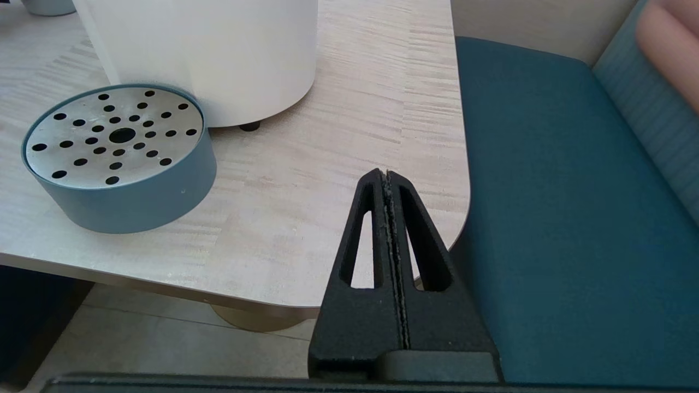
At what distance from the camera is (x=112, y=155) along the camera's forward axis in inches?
9.37

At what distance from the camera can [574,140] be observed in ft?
2.671

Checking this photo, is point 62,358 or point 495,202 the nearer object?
point 495,202

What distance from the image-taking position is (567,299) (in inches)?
21.61

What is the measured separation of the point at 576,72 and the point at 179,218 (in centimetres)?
114.9

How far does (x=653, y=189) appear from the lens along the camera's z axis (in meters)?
0.727

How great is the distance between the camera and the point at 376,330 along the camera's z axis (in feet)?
0.227

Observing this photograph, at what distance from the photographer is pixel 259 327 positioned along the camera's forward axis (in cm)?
93.5

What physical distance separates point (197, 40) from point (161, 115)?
63 mm

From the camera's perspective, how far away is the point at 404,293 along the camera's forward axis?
3.05 inches

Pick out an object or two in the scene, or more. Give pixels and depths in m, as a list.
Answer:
- drip tray [117, 148]: 0.243 m

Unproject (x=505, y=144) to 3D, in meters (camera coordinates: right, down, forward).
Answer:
(0.345, -0.117, 0.789)

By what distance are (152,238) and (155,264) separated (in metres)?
0.025

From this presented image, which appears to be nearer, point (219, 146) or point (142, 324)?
point (219, 146)

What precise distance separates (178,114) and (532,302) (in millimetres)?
546

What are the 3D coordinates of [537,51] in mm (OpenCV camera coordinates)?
(576, -452, 1087)

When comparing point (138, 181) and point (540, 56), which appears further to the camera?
point (540, 56)

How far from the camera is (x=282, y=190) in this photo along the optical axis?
0.946 ft
